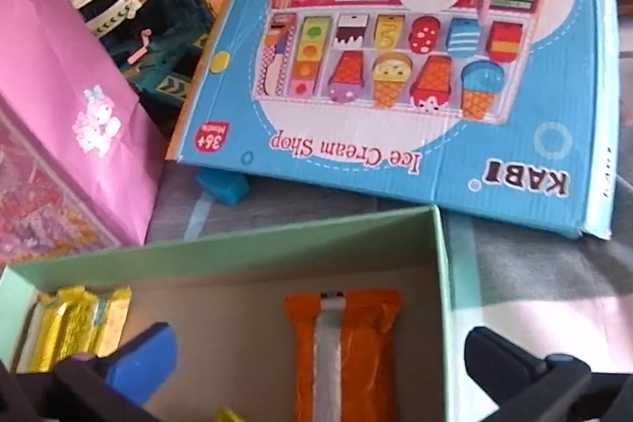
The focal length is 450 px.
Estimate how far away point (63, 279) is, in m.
0.34
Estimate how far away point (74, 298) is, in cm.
34.3
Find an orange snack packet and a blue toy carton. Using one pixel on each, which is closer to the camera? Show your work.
Orange snack packet: pixel (346, 407), depth ≈ 21.0 cm
Blue toy carton: pixel (446, 68), depth ≈ 27.7 cm
Depths: 21.0 < 27.7
Answer: orange snack packet
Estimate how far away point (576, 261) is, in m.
0.23
